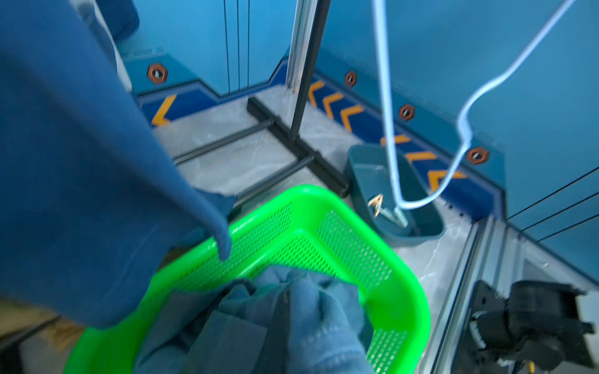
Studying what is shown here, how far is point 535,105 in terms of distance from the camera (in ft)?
1.380

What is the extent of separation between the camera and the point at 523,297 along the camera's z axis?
0.297 meters

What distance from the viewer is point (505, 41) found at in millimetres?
411

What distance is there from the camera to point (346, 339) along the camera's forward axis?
0.069 m

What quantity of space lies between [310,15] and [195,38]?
14.31 inches

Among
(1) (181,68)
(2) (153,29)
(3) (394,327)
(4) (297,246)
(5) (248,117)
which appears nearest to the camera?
(3) (394,327)

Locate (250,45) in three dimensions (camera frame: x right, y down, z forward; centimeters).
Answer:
(-12.5, -37.7, 61.0)

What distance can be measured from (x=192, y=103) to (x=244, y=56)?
0.199 metres

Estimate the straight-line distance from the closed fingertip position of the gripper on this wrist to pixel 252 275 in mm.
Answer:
284

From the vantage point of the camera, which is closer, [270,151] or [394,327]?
[394,327]

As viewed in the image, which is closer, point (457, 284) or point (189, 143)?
point (457, 284)

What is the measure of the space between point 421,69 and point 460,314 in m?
0.515

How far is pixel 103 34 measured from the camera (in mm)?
244

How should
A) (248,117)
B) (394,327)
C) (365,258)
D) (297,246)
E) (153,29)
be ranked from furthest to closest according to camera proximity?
(248,117) → (153,29) → (297,246) → (365,258) → (394,327)

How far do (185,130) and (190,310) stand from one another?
1.374 ft

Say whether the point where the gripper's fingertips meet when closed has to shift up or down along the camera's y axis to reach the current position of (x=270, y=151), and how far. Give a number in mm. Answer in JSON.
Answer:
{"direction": "up", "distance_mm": 128}

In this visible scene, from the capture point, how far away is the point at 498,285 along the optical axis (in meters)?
0.441

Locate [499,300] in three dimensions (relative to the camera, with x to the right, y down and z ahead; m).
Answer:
(0.403, 0.214, 0.410)

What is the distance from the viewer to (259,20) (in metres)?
0.586

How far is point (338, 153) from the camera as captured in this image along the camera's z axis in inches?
23.53

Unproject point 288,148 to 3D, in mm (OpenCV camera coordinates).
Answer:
(-14, -89, 566)

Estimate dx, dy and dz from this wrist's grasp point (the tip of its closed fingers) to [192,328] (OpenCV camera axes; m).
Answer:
(-0.131, 0.124, 0.175)

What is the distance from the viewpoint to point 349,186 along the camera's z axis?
1.588 feet

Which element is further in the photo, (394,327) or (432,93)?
(432,93)

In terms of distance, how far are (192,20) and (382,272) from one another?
0.615 m

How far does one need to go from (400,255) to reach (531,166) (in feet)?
1.155

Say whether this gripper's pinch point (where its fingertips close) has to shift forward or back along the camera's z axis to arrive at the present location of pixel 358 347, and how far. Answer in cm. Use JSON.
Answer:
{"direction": "back", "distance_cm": 2.8}
